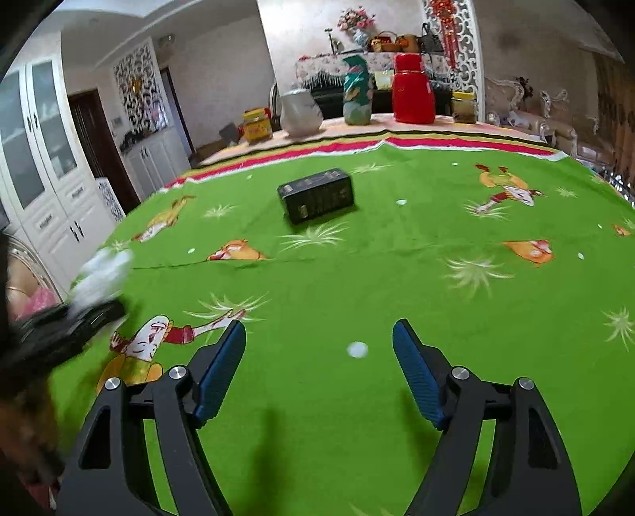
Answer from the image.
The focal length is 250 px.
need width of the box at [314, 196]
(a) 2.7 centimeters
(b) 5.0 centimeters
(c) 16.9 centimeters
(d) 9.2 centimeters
b
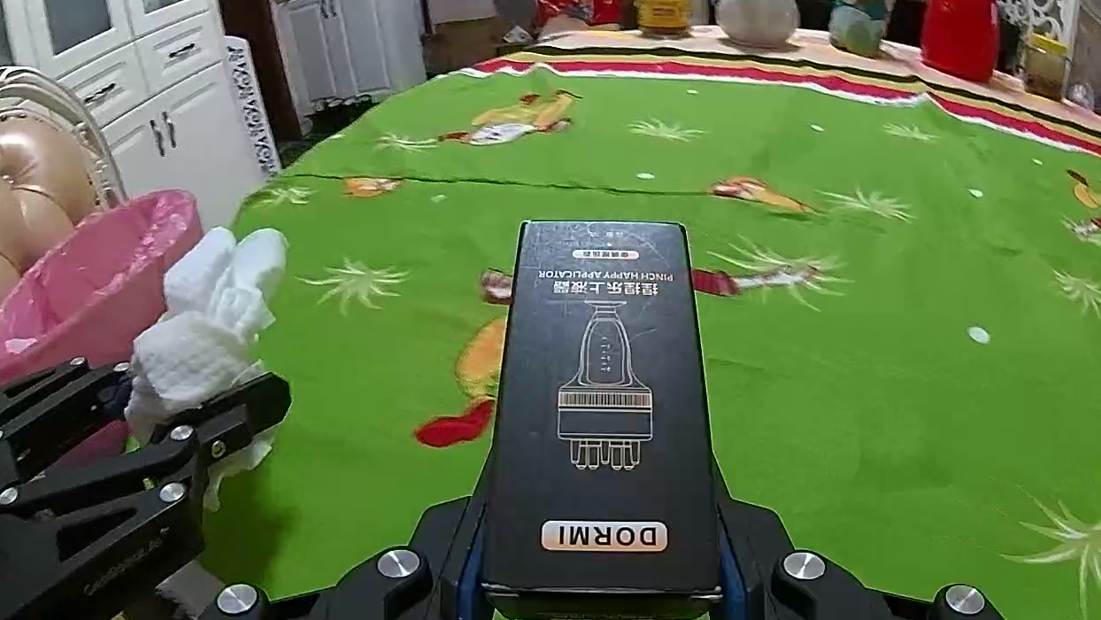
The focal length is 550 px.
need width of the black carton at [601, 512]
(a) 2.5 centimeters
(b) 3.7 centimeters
b
